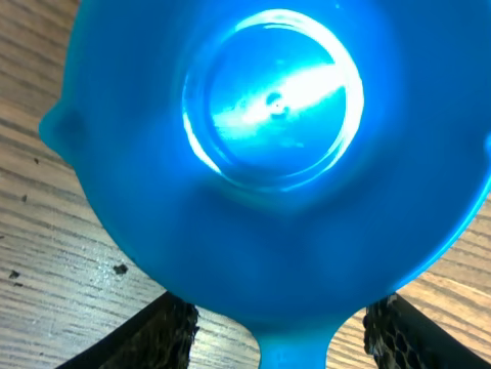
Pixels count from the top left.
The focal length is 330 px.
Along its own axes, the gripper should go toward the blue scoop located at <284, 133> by 0 cm right and 4 cm up.
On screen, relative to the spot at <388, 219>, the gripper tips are lower.
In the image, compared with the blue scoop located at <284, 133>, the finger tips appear lower.
